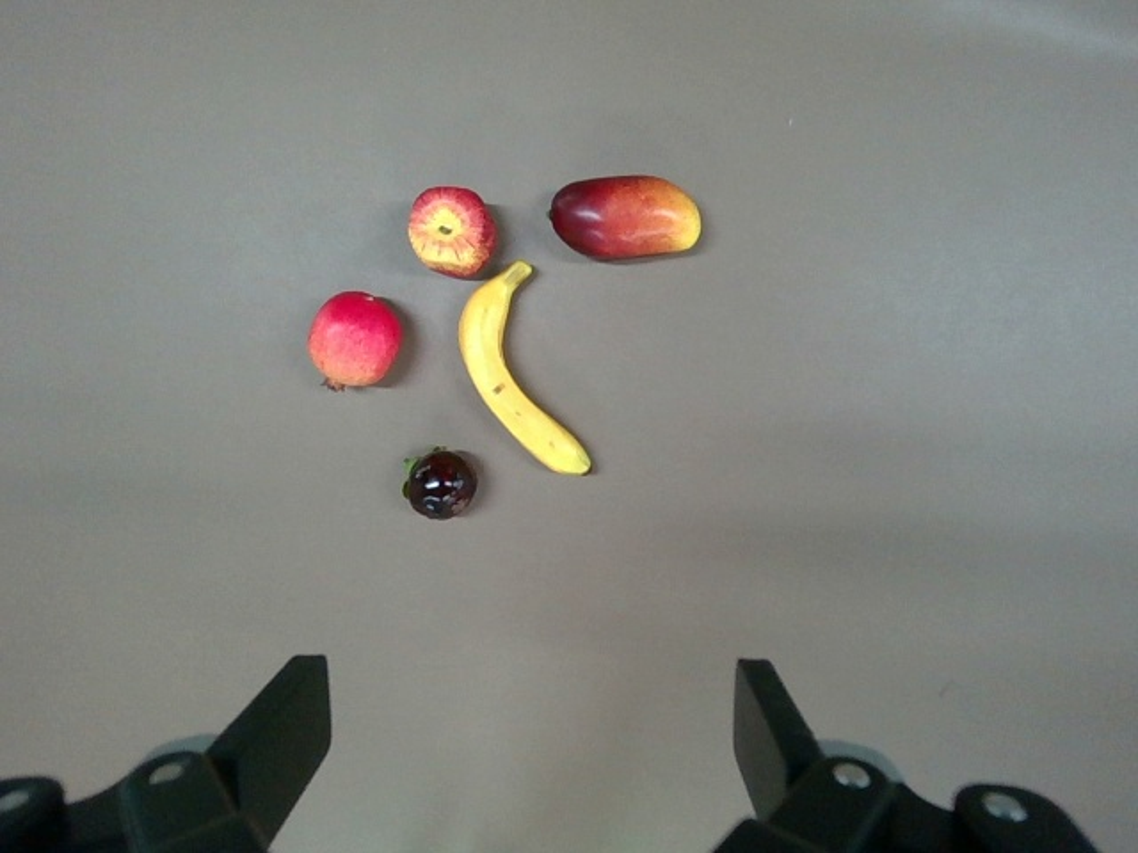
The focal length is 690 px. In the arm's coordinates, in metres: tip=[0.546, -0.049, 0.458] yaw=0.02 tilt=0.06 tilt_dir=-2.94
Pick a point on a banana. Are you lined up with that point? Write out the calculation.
Banana: at (543, 436)
Where the gripper would land: (595, 451)
Gap right in the picture ≈ -0.044 m
Gap up in the picture ≈ 0.018 m
Picture right, in the arm's axes = (cos(yaw), sin(yaw)) = (cos(0.02), sin(0.02)) = (1.000, 0.020)
Picture up, in the arm's axes = (-sin(yaw), cos(yaw)) = (-0.020, 1.000)
Move = gap right * picture right + gap up * picture up = -0.044 * (1.000, 0.020) + 0.018 * (-0.020, 1.000) = (-0.044, 0.017) m
Goal = tip + move = (0.546, -0.049) + (-0.044, 0.017) = (0.502, -0.032) m
Length of the move = sqrt((-0.044)^2 + 0.017^2) = 0.047 m
Lined up (within 0.02 m)? 0.047 >= 0.02, so no
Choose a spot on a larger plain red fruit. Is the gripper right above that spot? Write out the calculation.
Larger plain red fruit: at (358, 333)
Where the gripper would land: (595, 451)
Gap right in the picture ≈ -0.188 m
Gap up in the picture ≈ 0.107 m
Picture right, in the arm's axes = (cos(yaw), sin(yaw)) = (cos(0.02), sin(0.02)) = (1.000, 0.020)
Picture up, in the arm's axes = (-sin(yaw), cos(yaw)) = (-0.020, 1.000)
Move = gap right * picture right + gap up * picture up = -0.188 * (1.000, 0.020) + 0.107 * (-0.020, 1.000) = (-0.190, 0.103) m
Goal = tip + move = (0.546, -0.049) + (-0.190, 0.103) = (0.356, 0.054) m
Length of the move = sqrt((-0.190)^2 + 0.103^2) = 0.216 m
Lined up (within 0.02 m)? 0.216 >= 0.02, so no
